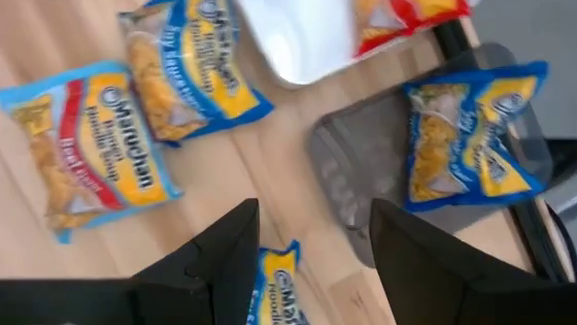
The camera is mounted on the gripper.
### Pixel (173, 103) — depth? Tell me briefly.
I'd say 28.4 cm.

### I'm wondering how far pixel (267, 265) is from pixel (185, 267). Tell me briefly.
Around 24.5 cm, point to point.

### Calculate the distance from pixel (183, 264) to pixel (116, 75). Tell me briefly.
About 28.9 cm, straight-line.

